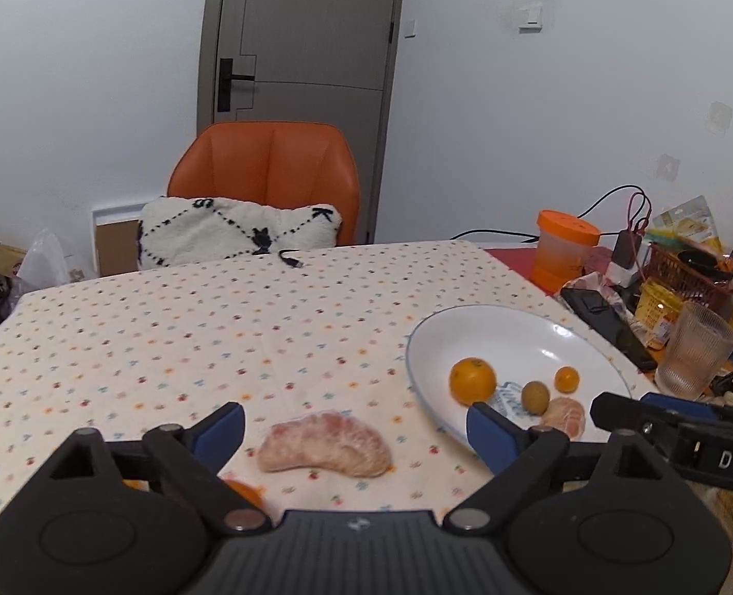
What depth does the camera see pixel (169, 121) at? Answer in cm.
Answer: 132.2 cm.
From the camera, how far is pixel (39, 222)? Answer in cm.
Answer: 119.9 cm.
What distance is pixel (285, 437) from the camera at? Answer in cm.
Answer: 23.7 cm.
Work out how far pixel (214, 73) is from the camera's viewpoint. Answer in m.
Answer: 1.295 m.
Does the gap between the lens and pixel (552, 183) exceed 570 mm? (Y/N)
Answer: Y.
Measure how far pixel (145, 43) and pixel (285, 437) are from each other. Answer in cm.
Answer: 164.8 cm.
